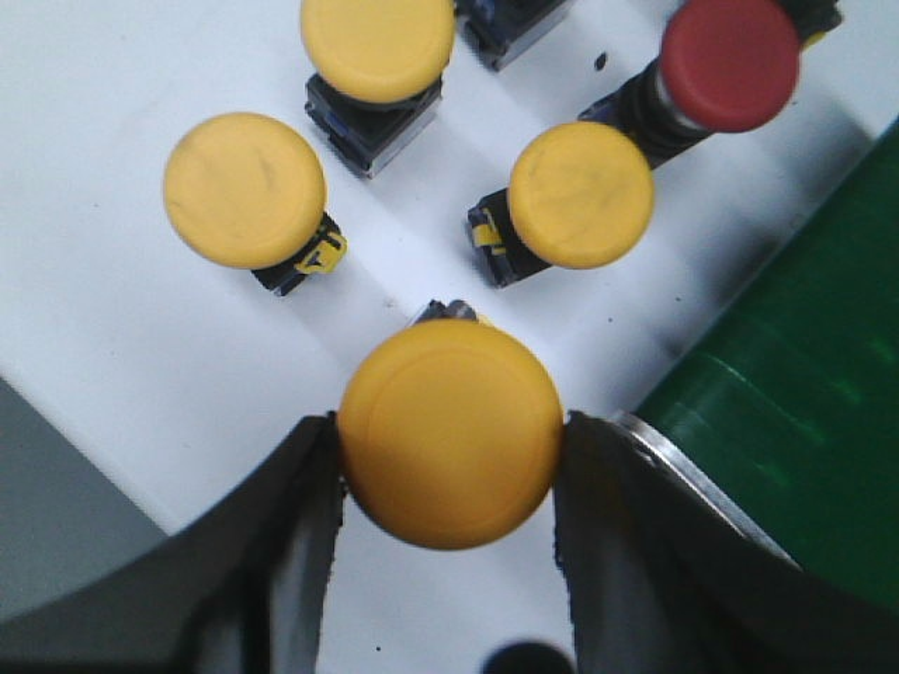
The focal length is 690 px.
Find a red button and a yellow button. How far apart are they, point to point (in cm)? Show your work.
Red button: at (728, 59), depth ≈ 18.2 cm
Yellow button: at (451, 413), depth ≈ 12.2 cm
Gap in the image plane ≈ 11.1 cm
Depth gap = 18.2 - 12.2 = 6.0 cm
Total distance = √(gap in the image plane² + depth gap²) = √(11.1² + 6.0²) = 12.6 cm
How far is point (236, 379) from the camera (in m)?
0.24
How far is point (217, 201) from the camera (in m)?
0.17
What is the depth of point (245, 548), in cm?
7.6
